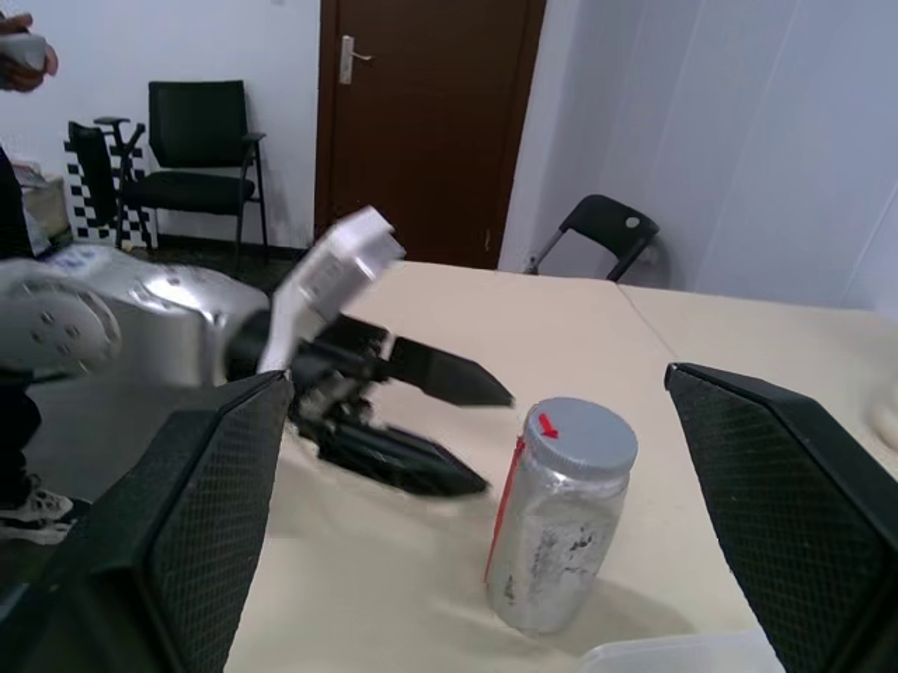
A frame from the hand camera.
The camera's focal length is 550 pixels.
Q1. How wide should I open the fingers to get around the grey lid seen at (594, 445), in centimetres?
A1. 4.9 cm

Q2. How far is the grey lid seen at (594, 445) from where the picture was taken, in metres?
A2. 0.237 m

